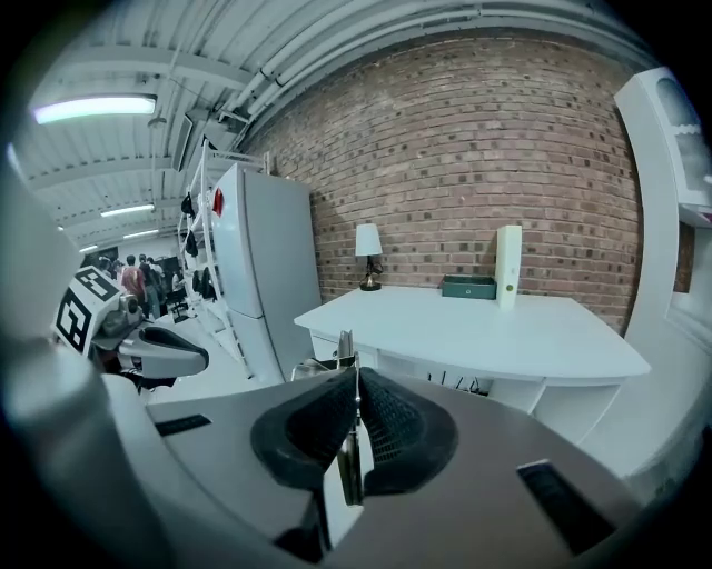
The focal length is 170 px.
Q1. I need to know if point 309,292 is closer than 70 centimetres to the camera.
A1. no

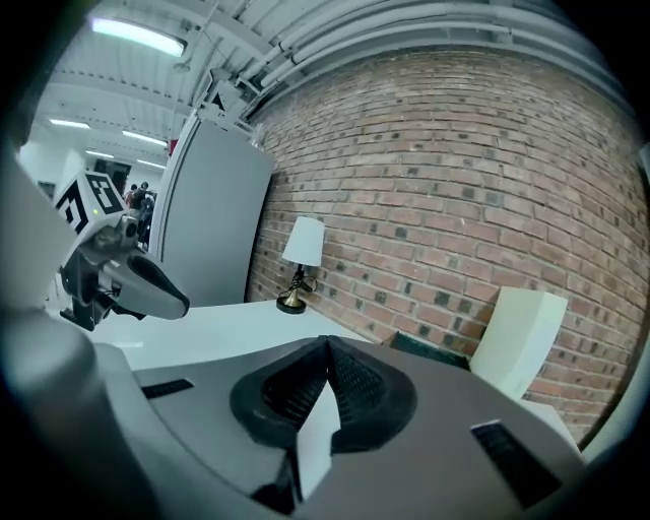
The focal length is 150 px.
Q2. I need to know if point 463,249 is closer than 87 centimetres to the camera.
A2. yes

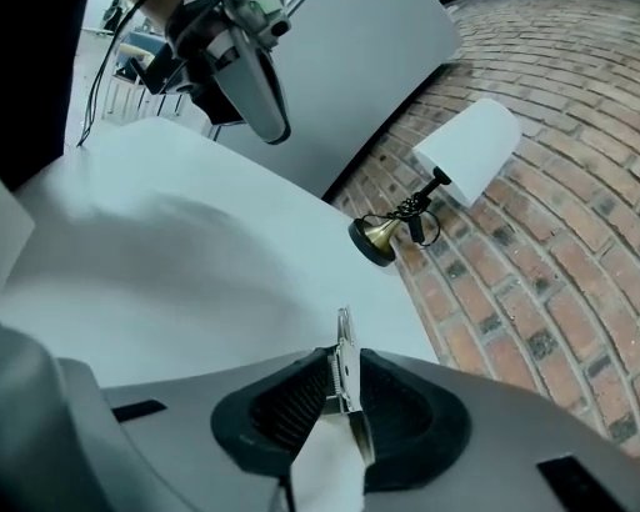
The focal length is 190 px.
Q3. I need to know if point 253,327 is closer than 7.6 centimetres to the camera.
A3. no

